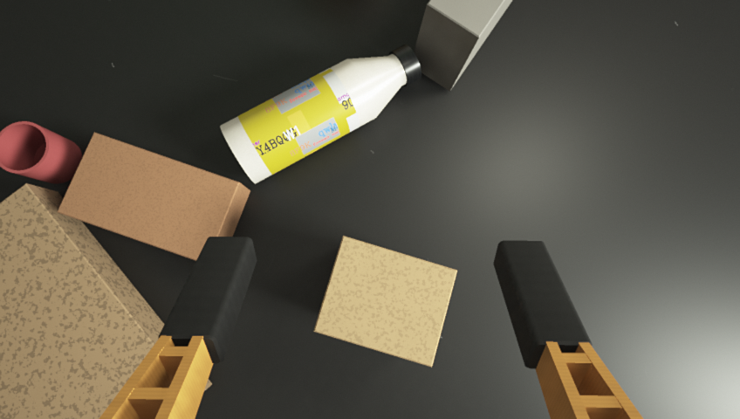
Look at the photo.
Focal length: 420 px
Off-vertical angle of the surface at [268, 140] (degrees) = 66
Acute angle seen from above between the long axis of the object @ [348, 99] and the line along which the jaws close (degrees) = 31
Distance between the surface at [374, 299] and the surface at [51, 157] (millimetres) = 265
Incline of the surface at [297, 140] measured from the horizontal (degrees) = 46
